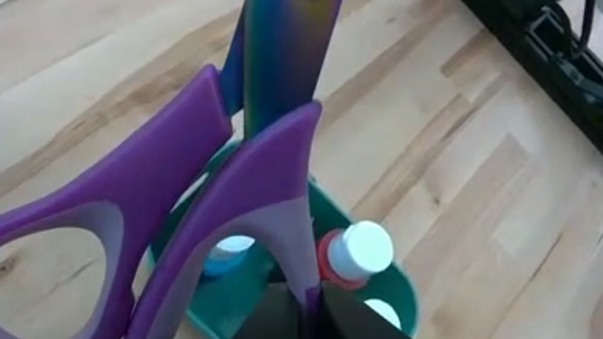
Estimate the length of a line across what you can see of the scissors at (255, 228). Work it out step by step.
True size ≈ 4.5 cm
Opposite edges: (147, 122), (320, 292)
Size in the image = √((320 - 147)² + (292 - 122)²) = 243 px
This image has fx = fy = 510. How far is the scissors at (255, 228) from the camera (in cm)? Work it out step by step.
Depth = focal length · true size / size in the image = 510 · 4.5 / 243 = 9.4 cm
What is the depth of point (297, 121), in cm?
8.7
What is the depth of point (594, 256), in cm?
45.3
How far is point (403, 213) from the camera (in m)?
0.395
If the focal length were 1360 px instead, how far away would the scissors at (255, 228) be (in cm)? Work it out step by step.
Depth = focal length · true size / size in the image = 1360 · 4.5 / 243 = 25.2 cm
